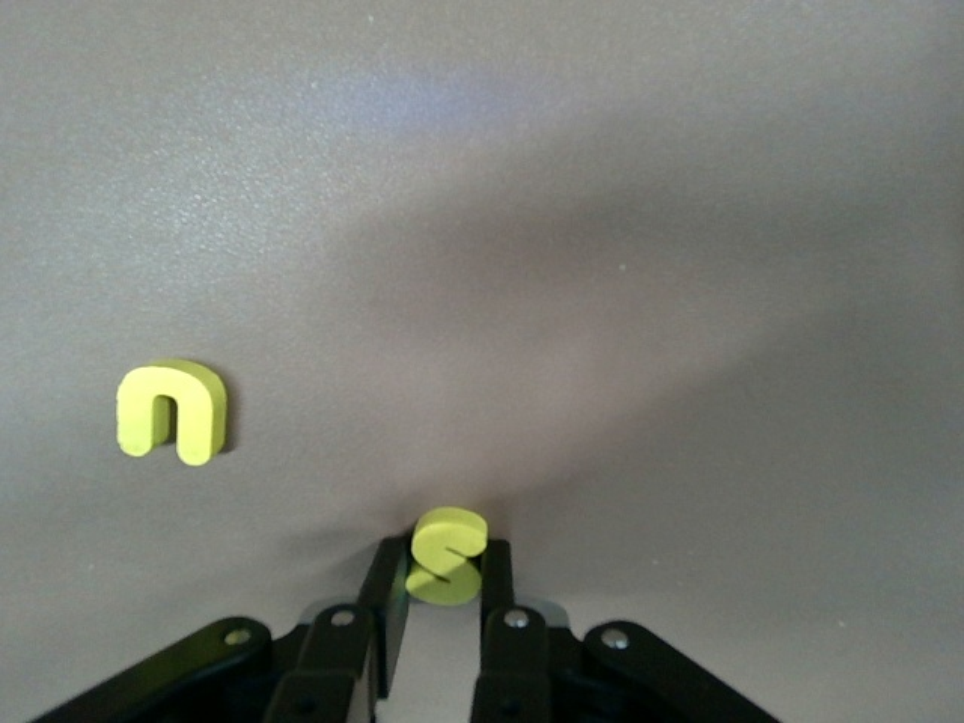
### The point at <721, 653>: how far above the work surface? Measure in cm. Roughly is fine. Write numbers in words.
zero centimetres

